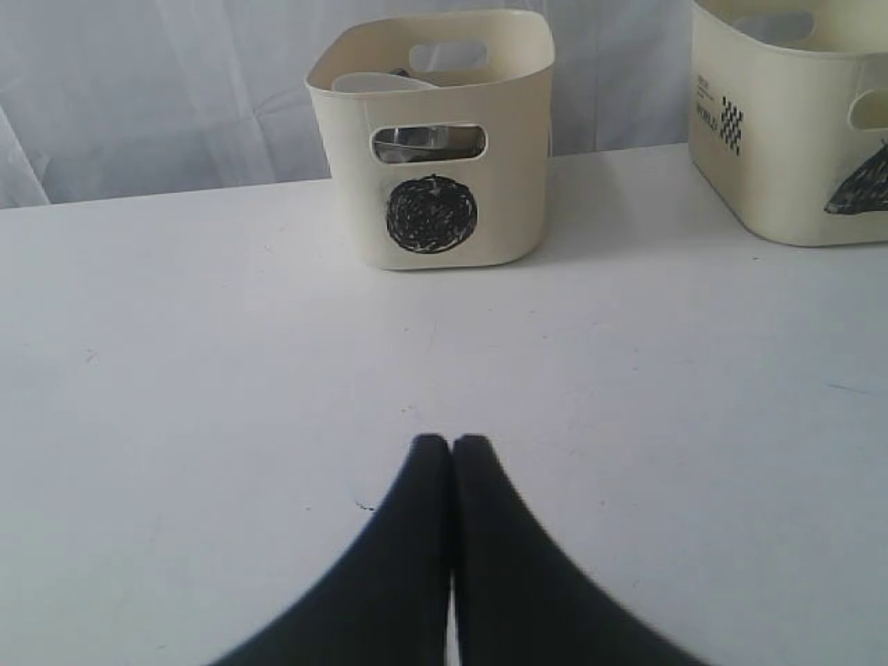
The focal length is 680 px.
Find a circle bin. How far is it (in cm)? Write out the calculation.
Position in the image: (464, 211)
Endpoints: (325, 147), (549, 134)
Size in the image = √((549 − 325)² + (147 − 134)²) = 224 px
Actual size ≈ 15.8 cm
Depth = focal length × actual size ÷ size in the image = 680 × 15.8 ÷ 224 = 48.0 cm
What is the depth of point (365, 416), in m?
0.393
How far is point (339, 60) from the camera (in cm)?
56.8
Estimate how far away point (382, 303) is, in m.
0.500
